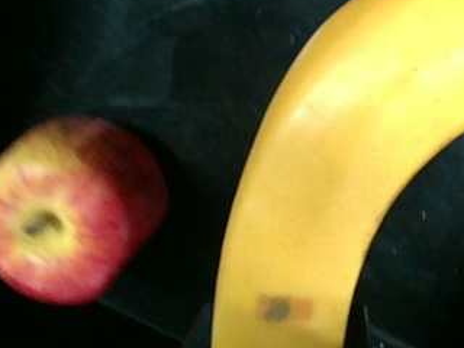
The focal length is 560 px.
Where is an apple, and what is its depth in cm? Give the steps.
Pixel: (67, 212)
Opposite edges: (4, 280), (128, 132)
Apparent size = √((128 - 4)² + (280 - 132)²) = 193 px
Actual size ≈ 7.4 cm
Distance from the camera = focal length · actual size / apparent size = 560 · 7.4 / 193 = 21.5 cm
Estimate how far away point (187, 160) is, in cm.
26.7
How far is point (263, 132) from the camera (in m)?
0.13
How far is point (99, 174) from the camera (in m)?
0.22
